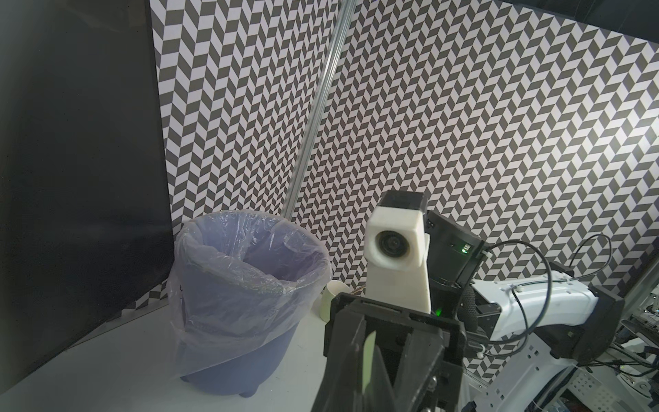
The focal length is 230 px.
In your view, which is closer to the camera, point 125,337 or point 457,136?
point 125,337

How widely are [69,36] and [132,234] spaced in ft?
0.664

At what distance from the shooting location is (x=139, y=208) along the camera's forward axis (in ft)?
1.010

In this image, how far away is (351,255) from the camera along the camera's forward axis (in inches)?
34.12

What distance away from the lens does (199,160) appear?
49.8 cm

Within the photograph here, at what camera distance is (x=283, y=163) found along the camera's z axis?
0.779 meters

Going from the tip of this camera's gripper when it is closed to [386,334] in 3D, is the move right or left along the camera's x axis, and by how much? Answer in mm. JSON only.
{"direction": "right", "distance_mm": 31}

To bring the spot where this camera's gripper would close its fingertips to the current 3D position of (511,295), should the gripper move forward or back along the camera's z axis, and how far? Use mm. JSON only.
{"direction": "forward", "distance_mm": 189}

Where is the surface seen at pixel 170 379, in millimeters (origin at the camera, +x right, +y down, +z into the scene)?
(-314, 277, 416)

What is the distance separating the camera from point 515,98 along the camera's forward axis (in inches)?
24.54

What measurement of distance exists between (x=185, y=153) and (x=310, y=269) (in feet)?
1.100

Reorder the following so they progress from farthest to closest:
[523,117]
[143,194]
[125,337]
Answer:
[523,117]
[125,337]
[143,194]

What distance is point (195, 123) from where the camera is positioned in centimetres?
46.0

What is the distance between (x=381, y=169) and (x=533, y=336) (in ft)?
1.806

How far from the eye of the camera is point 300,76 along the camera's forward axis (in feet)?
2.224

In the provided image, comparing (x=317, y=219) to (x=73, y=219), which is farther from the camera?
(x=317, y=219)

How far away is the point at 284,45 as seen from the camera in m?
0.578

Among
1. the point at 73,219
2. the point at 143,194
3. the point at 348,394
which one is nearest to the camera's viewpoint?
the point at 348,394

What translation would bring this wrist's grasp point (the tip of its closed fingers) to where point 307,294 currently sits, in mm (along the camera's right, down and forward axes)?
(-60, 73, 292)

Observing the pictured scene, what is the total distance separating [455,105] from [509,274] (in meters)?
0.496

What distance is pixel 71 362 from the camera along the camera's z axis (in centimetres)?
38.4

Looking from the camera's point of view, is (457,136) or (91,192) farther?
(457,136)

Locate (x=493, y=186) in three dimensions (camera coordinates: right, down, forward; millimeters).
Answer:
(440, -82, 678)

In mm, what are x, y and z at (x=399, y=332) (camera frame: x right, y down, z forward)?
(39, 75, 160)

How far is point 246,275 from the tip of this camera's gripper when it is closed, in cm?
27.7

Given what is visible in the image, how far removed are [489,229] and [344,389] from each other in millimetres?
771

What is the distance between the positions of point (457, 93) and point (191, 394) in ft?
2.977
